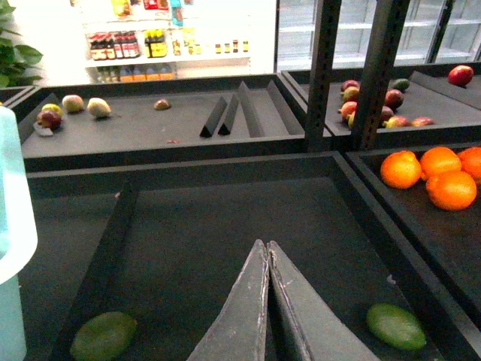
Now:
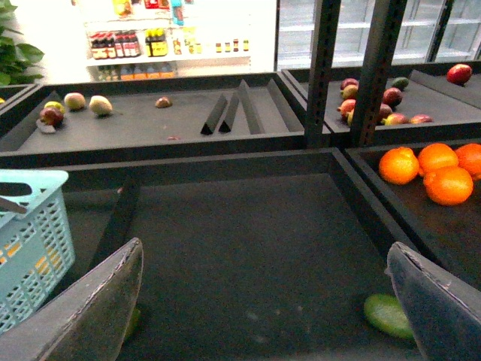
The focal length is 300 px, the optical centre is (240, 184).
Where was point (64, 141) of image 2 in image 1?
[61, 144]
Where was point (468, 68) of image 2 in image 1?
[469, 69]
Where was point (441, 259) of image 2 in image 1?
[446, 268]
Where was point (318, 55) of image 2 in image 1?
[318, 57]
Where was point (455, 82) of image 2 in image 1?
[456, 83]
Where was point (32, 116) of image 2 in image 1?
[30, 119]
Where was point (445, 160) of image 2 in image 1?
[448, 164]
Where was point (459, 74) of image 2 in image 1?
[460, 76]
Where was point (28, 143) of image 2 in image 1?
[26, 146]
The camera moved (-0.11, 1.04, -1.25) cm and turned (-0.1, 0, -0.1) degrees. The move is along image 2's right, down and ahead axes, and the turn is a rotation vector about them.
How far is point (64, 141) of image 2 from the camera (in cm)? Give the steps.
Match in image 1: (61, 144)
Lens distortion: small
Without the rotation = (61, 144) rotated by (0.1, 0, 0.1) degrees = (61, 143)
Shift in x = 61 - 64 = -3 px, too small to triangulate
Depth by eye ≈ 109.2 cm
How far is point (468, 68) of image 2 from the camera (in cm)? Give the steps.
Match in image 1: (469, 69)
Lens distortion: small
Without the rotation = (469, 69) rotated by (0.1, 0, 0.1) degrees = (469, 69)
Shift in x = 469 - 468 = 1 px, too small to triangulate
Depth by eye ≈ 144.3 cm
